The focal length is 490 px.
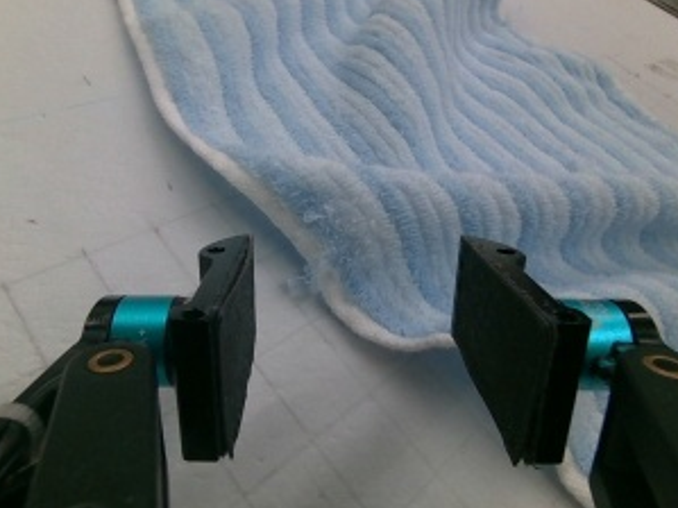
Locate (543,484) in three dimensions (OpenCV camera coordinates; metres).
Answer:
(0.051, 0.058, 0.126)

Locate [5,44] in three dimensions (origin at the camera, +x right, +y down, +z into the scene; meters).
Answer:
(-0.117, -0.074, 0.164)

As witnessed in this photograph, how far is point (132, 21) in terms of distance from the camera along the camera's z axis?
192mm

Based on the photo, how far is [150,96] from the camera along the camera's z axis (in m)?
0.171

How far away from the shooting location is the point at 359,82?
0.670 ft

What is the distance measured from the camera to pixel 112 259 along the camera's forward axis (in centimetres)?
12.6

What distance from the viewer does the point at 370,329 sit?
12.8cm

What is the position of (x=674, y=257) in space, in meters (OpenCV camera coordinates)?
(0.130, 0.001, 0.198)

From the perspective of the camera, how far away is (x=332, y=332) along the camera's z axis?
13.2 cm

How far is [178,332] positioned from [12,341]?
6.2 centimetres

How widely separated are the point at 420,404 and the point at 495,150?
131mm

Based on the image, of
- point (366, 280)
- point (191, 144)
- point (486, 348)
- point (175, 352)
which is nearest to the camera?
point (175, 352)

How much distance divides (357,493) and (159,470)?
70 millimetres

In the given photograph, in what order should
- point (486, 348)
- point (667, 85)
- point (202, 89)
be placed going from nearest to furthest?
point (486, 348) → point (202, 89) → point (667, 85)

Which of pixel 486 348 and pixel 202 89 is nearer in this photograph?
pixel 486 348

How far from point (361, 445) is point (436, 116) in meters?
0.148

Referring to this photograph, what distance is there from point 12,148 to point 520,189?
0.520ft

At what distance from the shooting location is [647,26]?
16.84 inches

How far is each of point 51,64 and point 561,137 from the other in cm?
22.2

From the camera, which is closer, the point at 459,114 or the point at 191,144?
the point at 191,144

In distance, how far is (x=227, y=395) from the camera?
0.074m

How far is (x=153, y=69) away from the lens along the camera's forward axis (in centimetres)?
17.6

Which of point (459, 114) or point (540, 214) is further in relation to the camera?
point (459, 114)
